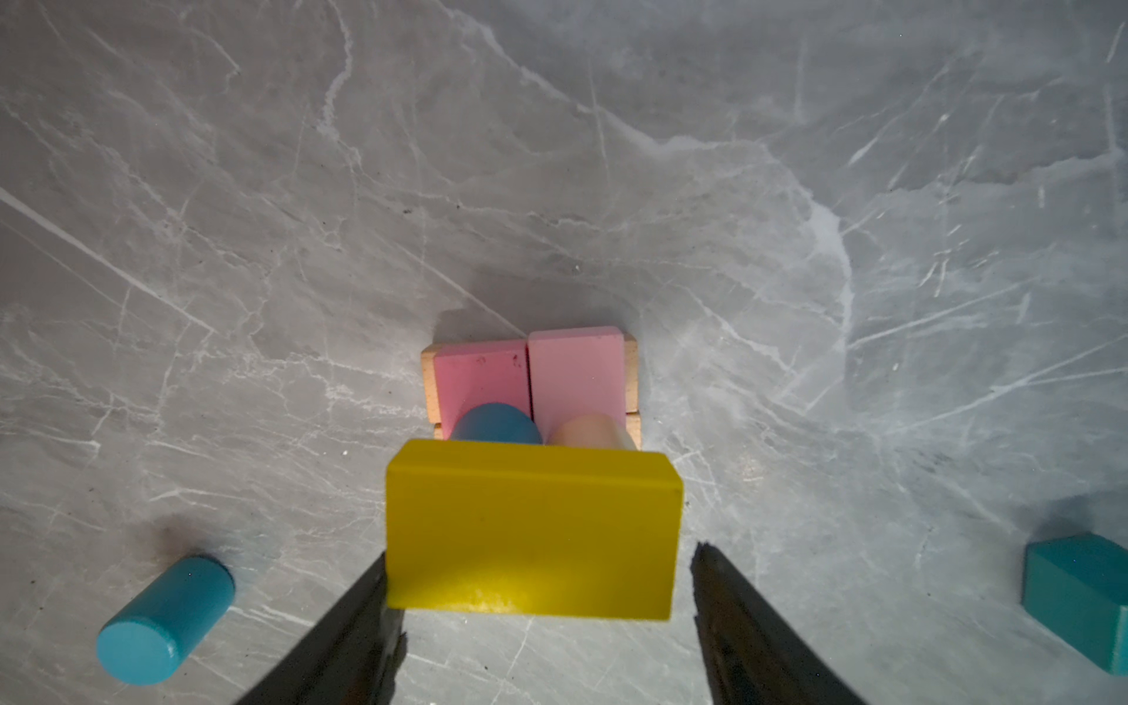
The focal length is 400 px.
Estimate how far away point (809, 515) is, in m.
0.165
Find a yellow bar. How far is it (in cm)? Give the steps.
Position in the image: (526, 530)
Opposite edges: (387, 523), (678, 536)
Span in the image = √((678 − 387)² + (536 − 523)²) = 291 px
Physical span ≈ 5.9 cm
Depth = focal length × physical span ÷ span in the image = 400 × 5.9 ÷ 291 = 8.1 cm
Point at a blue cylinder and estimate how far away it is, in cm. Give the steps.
Position in the image: (158, 627)
Opposite edges: (140, 593), (194, 647)
Span in the image = √((194 − 140)² + (647 − 593)²) = 76 px
Physical span ≈ 2.8 cm
Depth = focal length × physical span ÷ span in the image = 400 × 2.8 ÷ 76 = 14.7 cm
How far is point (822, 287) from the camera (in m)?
0.147
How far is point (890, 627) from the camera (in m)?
0.176
